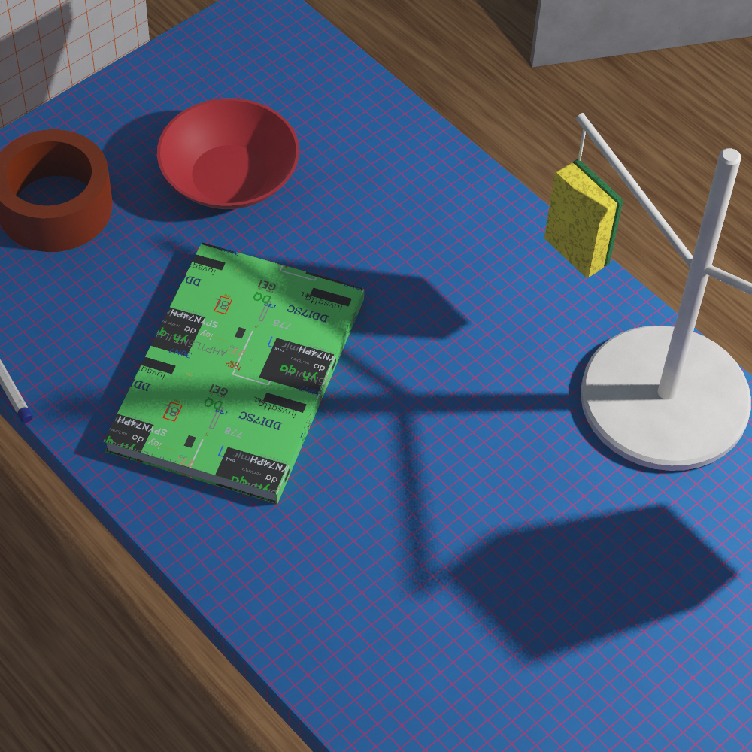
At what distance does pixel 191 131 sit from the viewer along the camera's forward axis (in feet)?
5.945

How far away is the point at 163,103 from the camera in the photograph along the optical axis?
6.093ft

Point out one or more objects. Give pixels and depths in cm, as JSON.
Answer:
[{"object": "sponge", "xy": [583, 218], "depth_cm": 157.6}, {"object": "bowl", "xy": [228, 153], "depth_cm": 181.8}]

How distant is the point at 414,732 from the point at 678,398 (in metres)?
0.383

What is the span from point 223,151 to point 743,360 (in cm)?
100.0

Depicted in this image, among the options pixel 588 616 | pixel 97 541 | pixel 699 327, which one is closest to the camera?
pixel 588 616

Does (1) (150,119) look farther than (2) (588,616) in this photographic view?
Yes

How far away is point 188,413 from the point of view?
1.635 meters

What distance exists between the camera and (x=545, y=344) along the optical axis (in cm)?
170.7

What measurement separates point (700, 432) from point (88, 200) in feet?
1.888

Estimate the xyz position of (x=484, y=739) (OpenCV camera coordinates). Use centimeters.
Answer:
(8.4, 28.0, 149.2)

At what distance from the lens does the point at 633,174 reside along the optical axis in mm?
2751

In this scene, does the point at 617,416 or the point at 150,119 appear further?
the point at 150,119

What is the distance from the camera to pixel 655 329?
1703 mm

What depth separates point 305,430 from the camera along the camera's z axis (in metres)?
1.636

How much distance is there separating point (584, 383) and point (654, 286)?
0.998 m

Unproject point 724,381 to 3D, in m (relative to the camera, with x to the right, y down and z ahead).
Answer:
(0.301, 0.005, 1.672)

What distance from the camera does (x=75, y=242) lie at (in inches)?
68.83
